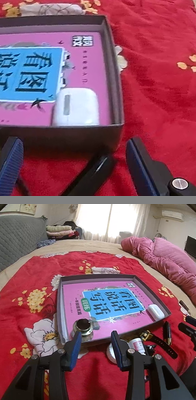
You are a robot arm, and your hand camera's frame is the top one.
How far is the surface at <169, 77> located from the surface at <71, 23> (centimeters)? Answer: 18.0
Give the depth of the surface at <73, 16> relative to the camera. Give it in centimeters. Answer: 33.8
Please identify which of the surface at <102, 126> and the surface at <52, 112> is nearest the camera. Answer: surface at <102, 126>
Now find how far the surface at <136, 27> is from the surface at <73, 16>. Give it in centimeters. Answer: 11.9
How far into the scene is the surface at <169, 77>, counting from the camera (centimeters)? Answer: 28.2
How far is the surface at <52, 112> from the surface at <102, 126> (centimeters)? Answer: 7.1
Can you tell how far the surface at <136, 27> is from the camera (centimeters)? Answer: 38.3
